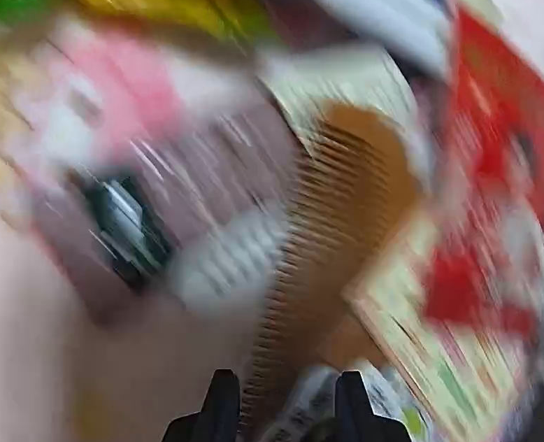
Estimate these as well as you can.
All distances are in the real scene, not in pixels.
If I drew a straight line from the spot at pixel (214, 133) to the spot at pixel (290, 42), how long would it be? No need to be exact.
~40 millimeters
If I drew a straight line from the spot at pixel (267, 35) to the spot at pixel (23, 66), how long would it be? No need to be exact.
~74 millimeters
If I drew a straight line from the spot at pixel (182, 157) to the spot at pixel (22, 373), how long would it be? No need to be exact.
~73 millimeters
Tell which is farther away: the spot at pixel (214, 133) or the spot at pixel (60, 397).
the spot at pixel (214, 133)
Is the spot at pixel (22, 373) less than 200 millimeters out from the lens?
yes
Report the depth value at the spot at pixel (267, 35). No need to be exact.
~127 millimeters
